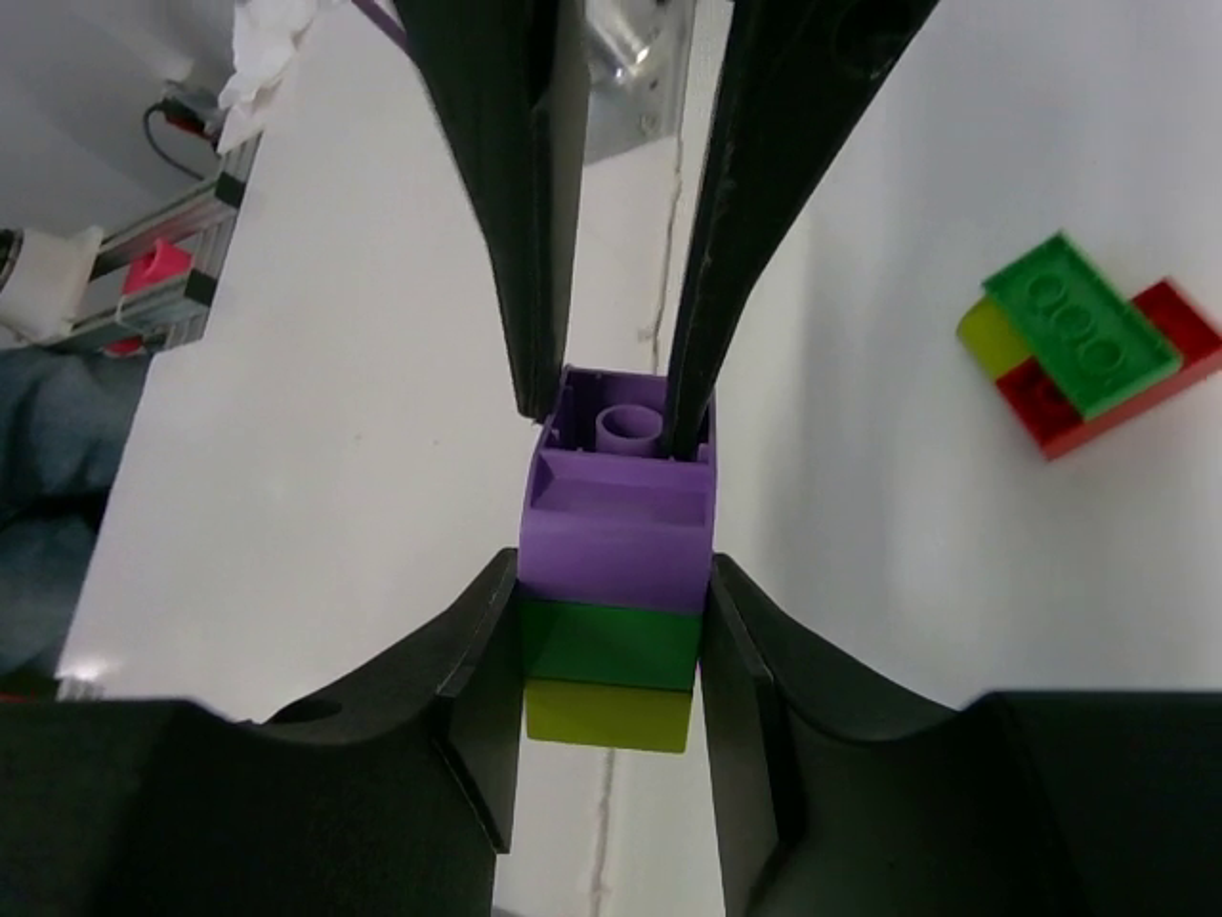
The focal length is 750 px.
Q: what depth is the purple lego at
A: About 122 mm from the camera.
Q: How wide is the purple lego, so I know how far to open the claw?
A: Around 31 mm, I'd say.
Q: What's the distance to the green brick @ (1089, 335) from the camera position?
A: Around 252 mm.
